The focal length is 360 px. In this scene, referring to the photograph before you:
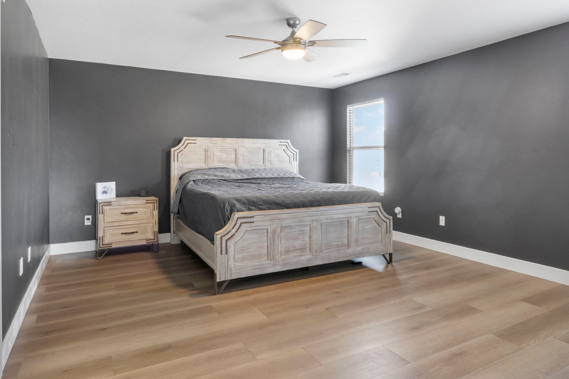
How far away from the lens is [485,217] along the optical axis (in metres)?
3.90

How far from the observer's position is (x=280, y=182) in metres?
4.81

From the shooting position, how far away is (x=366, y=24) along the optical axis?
3.17m

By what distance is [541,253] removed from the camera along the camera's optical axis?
343 centimetres

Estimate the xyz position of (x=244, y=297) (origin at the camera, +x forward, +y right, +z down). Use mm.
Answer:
(2964, -323, 872)

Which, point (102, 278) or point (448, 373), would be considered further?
point (102, 278)

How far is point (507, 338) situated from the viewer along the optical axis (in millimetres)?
2275

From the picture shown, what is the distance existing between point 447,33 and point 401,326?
8.94ft

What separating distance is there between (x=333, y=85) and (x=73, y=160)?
3.95 metres

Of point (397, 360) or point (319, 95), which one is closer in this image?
point (397, 360)

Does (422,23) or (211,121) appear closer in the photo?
(422,23)

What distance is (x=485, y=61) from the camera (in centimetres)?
379

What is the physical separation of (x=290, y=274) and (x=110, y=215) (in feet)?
7.12

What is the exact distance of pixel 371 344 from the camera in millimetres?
2216

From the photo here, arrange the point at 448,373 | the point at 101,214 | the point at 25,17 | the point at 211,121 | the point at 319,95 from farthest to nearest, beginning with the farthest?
the point at 319,95, the point at 211,121, the point at 101,214, the point at 25,17, the point at 448,373

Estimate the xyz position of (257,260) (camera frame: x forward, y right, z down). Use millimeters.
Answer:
(3176, -237, 618)

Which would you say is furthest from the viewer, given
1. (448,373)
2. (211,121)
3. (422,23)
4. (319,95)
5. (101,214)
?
(319,95)

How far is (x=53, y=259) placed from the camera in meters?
4.09

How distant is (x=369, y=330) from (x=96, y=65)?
169 inches

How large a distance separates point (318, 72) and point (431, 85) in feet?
4.87

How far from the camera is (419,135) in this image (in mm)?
4614

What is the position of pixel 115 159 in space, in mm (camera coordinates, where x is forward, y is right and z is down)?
(4566, -2155, -388)

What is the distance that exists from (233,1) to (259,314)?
2345 millimetres
